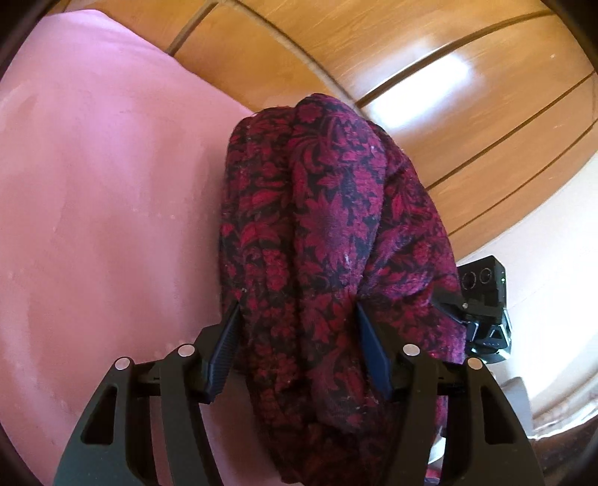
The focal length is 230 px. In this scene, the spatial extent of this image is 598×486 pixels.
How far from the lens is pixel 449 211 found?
79.6 cm

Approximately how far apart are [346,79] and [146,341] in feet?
1.780

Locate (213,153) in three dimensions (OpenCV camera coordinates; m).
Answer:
(-0.078, -0.089, 0.184)

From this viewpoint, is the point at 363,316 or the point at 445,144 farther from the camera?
the point at 445,144

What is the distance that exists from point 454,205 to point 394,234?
0.865 meters

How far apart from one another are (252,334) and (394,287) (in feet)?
0.272

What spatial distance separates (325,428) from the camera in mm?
89

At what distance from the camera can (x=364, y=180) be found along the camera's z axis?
0.122 m

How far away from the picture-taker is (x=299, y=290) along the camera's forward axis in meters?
0.107

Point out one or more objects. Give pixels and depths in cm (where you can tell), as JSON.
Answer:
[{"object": "pink bedspread", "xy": [97, 194]}, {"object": "wooden wardrobe wall", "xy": [430, 75], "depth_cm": 36.7}]

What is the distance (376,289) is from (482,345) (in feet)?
0.695

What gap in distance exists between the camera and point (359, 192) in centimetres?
11.7

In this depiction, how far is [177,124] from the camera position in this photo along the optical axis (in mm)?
163

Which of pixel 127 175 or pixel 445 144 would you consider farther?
pixel 445 144

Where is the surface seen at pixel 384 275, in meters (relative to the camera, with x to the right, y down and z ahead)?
(0.048, 0.013, 0.128)

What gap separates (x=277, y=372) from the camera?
98 mm

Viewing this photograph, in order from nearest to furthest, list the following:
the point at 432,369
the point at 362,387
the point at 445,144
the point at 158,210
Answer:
the point at 432,369 < the point at 362,387 < the point at 158,210 < the point at 445,144

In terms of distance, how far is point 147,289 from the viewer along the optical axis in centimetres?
8.9
